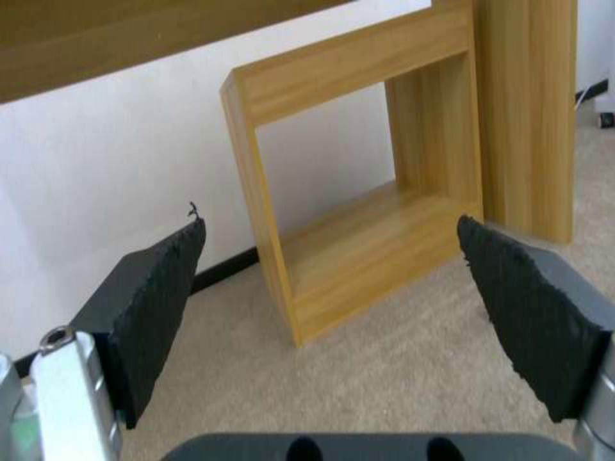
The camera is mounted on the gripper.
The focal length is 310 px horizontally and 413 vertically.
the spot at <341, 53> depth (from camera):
68.1 centimetres
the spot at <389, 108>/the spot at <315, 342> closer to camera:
the spot at <315, 342>
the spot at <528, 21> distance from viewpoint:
72.2 centimetres
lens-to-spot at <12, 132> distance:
90.5 centimetres
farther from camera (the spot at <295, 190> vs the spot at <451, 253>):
the spot at <295, 190>
